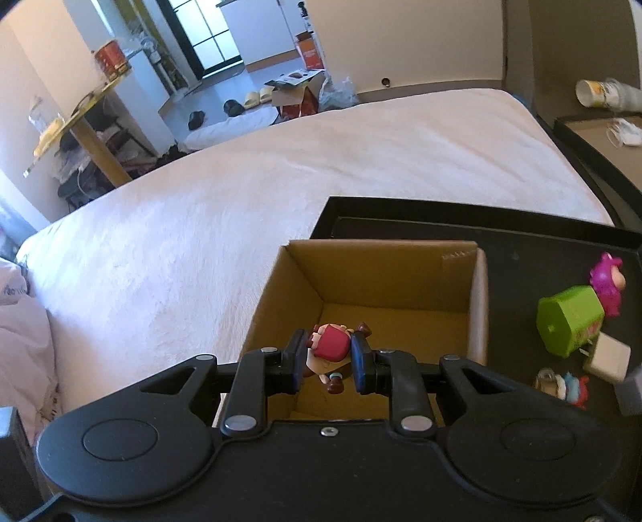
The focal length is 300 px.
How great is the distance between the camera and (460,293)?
20.6 centimetres

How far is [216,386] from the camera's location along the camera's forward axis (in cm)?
8.1

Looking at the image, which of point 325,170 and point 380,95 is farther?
point 380,95

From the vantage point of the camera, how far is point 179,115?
1862mm

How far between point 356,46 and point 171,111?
5.962ft

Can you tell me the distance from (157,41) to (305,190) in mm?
2823

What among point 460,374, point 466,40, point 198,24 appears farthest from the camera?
point 198,24

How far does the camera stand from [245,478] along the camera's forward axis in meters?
0.04

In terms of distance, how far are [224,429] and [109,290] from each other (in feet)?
1.55

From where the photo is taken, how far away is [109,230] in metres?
0.49

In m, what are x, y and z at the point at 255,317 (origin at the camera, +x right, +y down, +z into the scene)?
(-0.048, 0.034, 0.188)

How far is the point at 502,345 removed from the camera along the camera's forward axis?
21.2 cm

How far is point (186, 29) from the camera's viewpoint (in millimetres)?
1827

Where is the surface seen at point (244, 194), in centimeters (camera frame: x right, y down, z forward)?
(-12.4, -10.1, 40.9)

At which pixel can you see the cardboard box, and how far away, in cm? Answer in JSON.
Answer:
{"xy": [377, 289], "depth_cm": 23.0}

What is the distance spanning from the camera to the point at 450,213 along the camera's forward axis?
0.28 metres

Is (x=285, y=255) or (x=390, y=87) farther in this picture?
(x=390, y=87)

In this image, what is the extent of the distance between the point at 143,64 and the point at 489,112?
2.65 m
